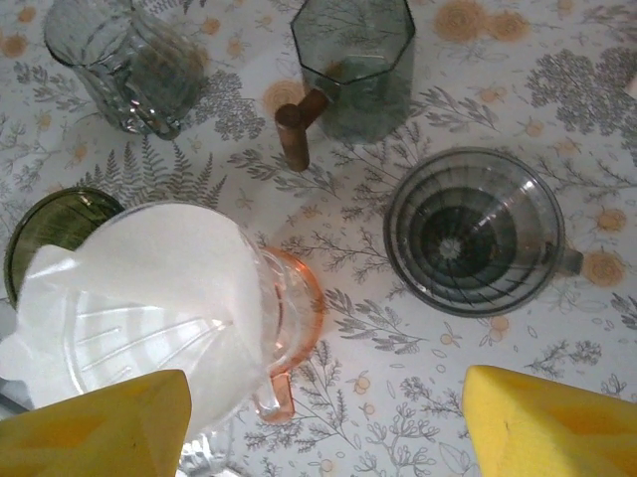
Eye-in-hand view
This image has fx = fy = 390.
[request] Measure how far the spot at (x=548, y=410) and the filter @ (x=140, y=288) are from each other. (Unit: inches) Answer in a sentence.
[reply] The actual distance between the spot at (x=548, y=410) and the filter @ (x=140, y=288) is close to 7.0 inches.
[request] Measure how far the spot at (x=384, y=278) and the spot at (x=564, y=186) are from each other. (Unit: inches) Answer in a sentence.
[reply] The actual distance between the spot at (x=384, y=278) and the spot at (x=564, y=186) is close to 6.4 inches.
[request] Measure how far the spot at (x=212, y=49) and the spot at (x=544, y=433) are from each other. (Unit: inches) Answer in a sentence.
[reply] The actual distance between the spot at (x=212, y=49) and the spot at (x=544, y=433) is close to 16.3 inches.
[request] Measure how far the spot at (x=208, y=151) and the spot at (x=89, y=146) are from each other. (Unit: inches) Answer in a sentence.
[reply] The actual distance between the spot at (x=208, y=151) and the spot at (x=89, y=146) is close to 5.1 inches.
